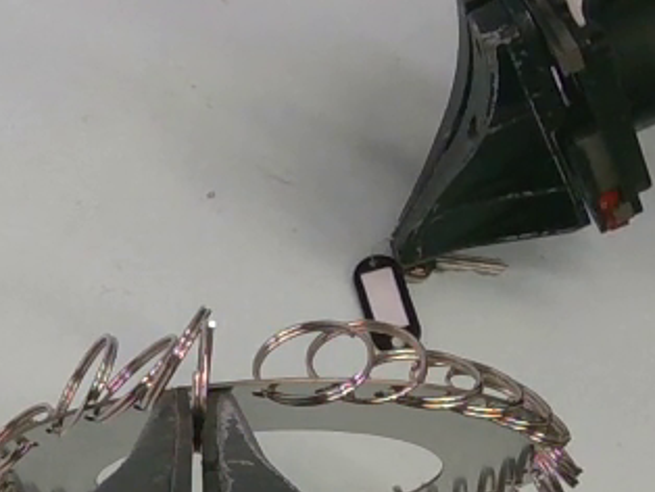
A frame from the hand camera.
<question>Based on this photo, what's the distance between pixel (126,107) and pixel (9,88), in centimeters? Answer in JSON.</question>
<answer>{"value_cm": 7.1}</answer>
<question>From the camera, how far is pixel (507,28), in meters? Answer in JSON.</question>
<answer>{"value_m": 0.300}</answer>
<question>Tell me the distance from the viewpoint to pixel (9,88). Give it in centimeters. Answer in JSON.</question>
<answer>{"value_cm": 44.5}</answer>
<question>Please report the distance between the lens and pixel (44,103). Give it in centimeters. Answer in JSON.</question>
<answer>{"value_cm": 44.0}</answer>
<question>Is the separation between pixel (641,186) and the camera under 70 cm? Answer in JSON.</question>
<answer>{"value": true}</answer>
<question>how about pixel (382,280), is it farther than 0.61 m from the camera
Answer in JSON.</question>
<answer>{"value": false}</answer>
